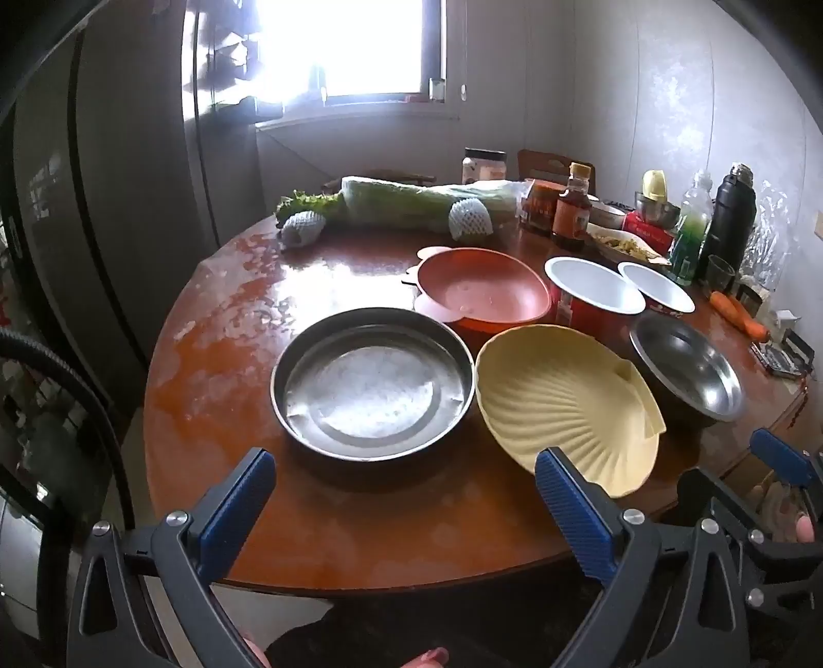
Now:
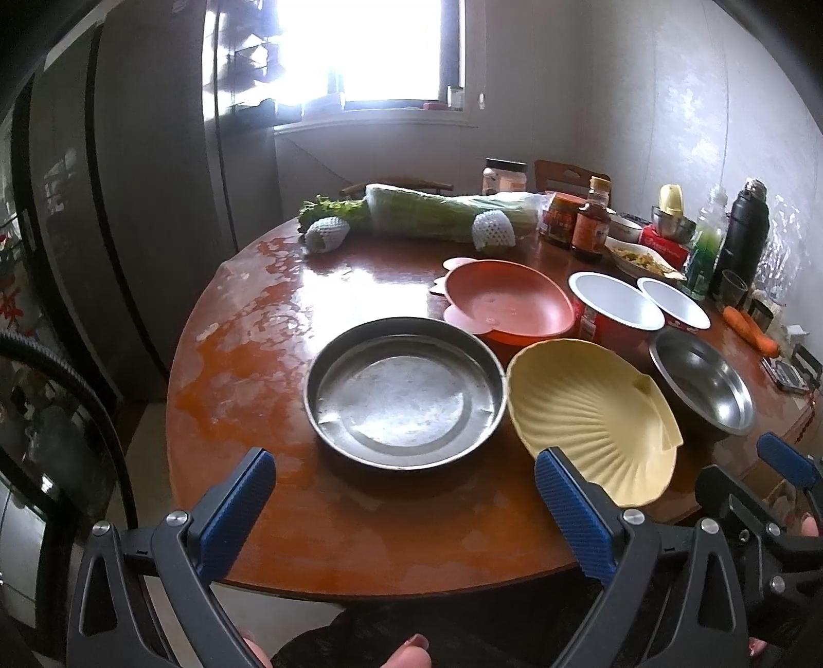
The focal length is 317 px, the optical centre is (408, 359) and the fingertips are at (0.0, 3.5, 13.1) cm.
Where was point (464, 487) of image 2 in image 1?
[434, 479]
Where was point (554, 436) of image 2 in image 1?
[528, 425]
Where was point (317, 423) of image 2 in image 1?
[284, 417]
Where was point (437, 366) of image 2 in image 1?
[408, 355]
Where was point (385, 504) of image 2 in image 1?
[352, 498]
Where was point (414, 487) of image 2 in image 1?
[381, 480]
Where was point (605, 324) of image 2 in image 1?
[582, 309]
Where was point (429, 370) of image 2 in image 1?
[399, 360]
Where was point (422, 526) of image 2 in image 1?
[388, 518]
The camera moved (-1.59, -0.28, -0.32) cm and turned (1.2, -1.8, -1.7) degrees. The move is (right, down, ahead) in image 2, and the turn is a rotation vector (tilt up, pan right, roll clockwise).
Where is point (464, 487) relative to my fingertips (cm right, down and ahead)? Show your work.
Match in image 1: (434, 479)
Lens distortion: too large to triangulate
Depth ≈ 17.7 cm
Right of the camera ≈ 3.3 cm
Down from the camera ≈ 7.7 cm
From the fingertips = (right, down, depth) − fingertips = (3.3, 7.7, 17.7) − (0.0, 3.5, 13.1) = (3.3, 4.2, 4.6) cm
Between the fingers? no
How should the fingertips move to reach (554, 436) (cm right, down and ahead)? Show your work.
Match in image 1: (528, 425)
Lens distortion: too large to triangulate
Depth ≈ 19.6 cm
Right of the camera ≈ 10.0 cm
Down from the camera ≈ 5.3 cm
From the fingertips = (right, down, depth) − fingertips = (10.0, 5.3, 19.6) − (0.0, 3.5, 13.1) = (10.0, 1.8, 6.5) cm
Between the fingers? no
